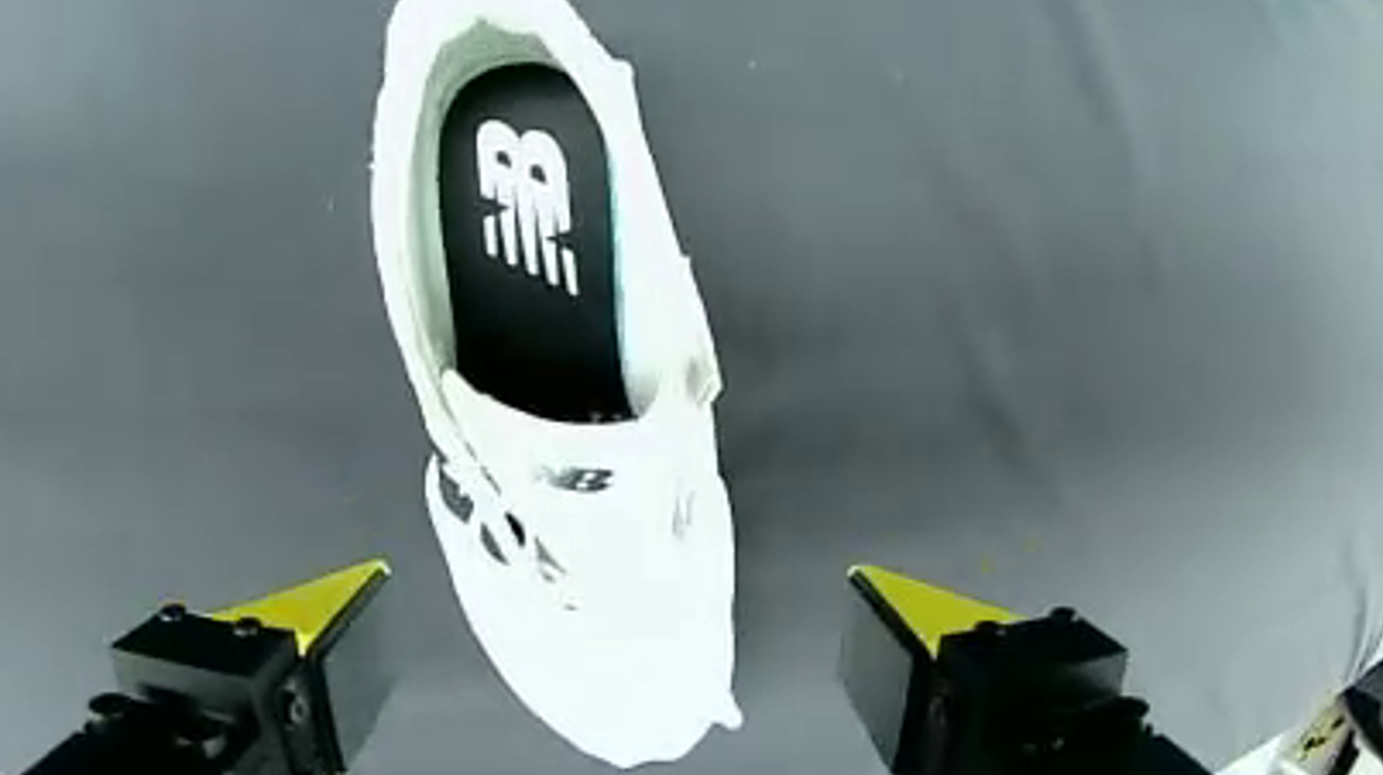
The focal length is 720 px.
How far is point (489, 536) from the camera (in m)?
0.229
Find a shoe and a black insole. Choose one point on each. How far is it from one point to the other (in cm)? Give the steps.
Shoe: pixel (537, 276), depth: about 23.8 cm
Black insole: pixel (526, 207), depth: about 23.4 cm
Difference in the image plane: about 2.3 cm
Depth difference = 23.8 - 23.4 = 0.4 cm
Distance = sqrt(difference in the image plane^2 + depth difference^2) = sqrt(2.3^2 + 0.4^2) = 2.3 cm
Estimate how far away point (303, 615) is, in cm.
8.5
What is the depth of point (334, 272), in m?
0.271
